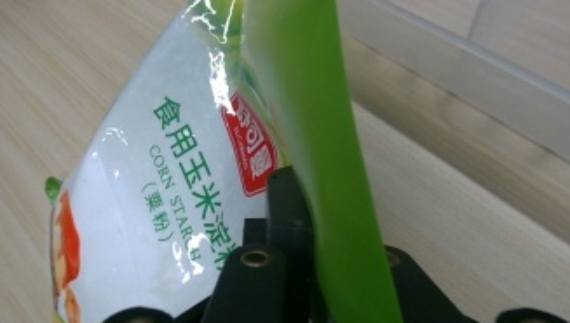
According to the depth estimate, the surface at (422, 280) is 71 mm from the camera.
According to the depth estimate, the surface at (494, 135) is 190 mm from the camera.
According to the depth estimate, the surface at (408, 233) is 182 mm from the camera.
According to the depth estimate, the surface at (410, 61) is 198 mm from the camera.
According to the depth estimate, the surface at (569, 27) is 200 mm from the camera.
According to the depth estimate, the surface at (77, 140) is 242 mm from the camera.
